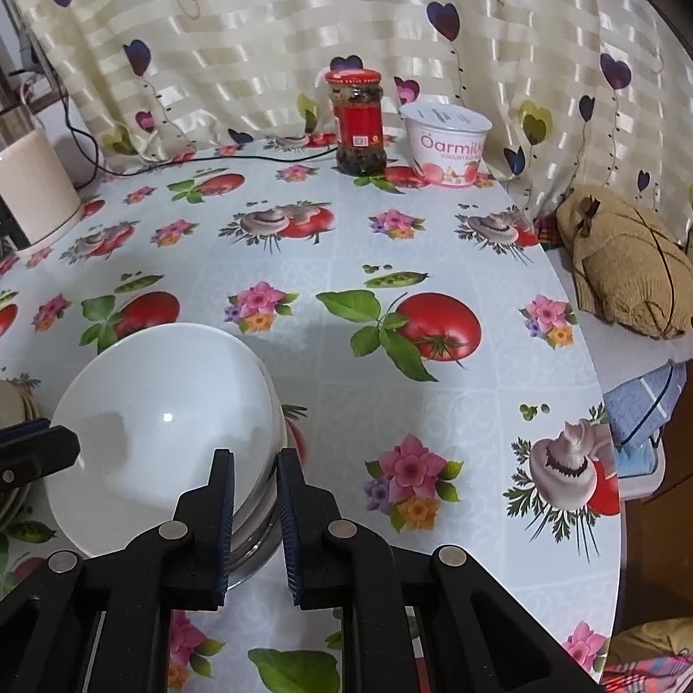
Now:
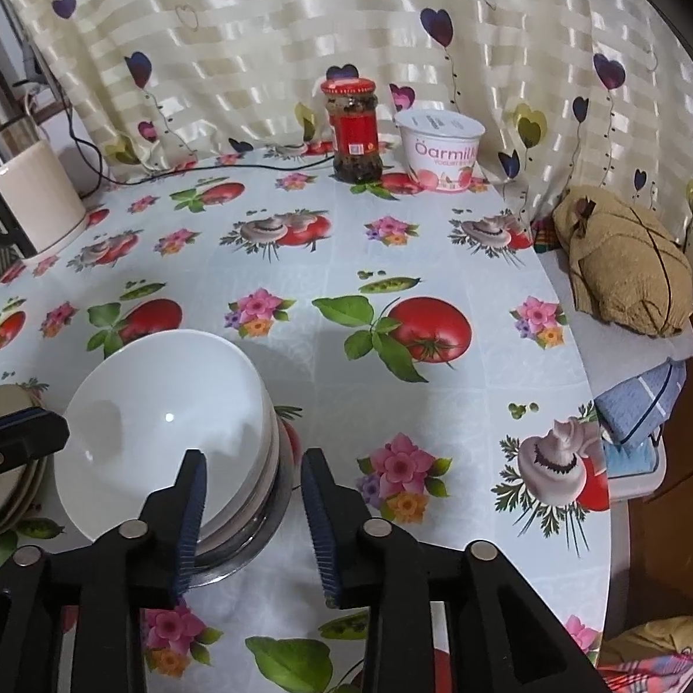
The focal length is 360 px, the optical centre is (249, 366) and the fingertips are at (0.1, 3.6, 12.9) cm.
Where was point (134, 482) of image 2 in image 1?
[133, 485]
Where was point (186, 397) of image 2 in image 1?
[186, 395]
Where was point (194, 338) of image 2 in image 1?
[195, 332]
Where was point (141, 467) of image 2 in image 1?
[141, 469]
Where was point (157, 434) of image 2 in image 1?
[156, 435]
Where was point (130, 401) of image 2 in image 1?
[126, 399]
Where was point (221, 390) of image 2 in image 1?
[224, 388]
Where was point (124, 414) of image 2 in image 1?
[125, 416]
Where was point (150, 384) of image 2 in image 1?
[148, 381]
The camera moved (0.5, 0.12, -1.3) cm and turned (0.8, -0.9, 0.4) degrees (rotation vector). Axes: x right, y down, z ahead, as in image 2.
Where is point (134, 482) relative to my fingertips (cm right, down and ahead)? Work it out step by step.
In image 1: (133, 485)
Lens distortion: small
With the camera's turn undone = (133, 485) rotated by (-0.8, 0.9, -0.4) degrees = (140, 491)
Parallax in y = 491 - 482 = 9 px, too small to triangulate
Depth: about 16.9 cm
Right of the camera: about -5.8 cm
Down from the camera: about 5.9 cm
Offset = (right, down, depth) - fingertips = (-5.8, 5.9, 16.9) - (0.1, 3.6, 12.9) = (-5.9, 2.3, 4.0) cm
Would the fingertips close on that exact spot? no
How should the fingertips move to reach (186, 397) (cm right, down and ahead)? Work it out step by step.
In image 1: (186, 395)
Lens distortion: small
With the camera's turn undone = (186, 395) rotated by (-0.8, 0.9, -0.4) degrees = (192, 400)
Parallax in x = 192 - 186 = 6 px, too small to triangulate
Depth: about 17.9 cm
Right of the camera = (x - centre x) * depth / focal length = (186 - 249) * 17.9 / 360 = -3.1 cm
Down from the camera = (y - centre y) * depth / focal length = (397 - 366) * 17.9 / 360 = 1.5 cm
Offset = (right, down, depth) - fingertips = (-3.1, 1.5, 17.9) - (0.1, 3.6, 12.9) = (-3.2, -2.1, 5.0) cm
Would the fingertips close on that exact spot? no
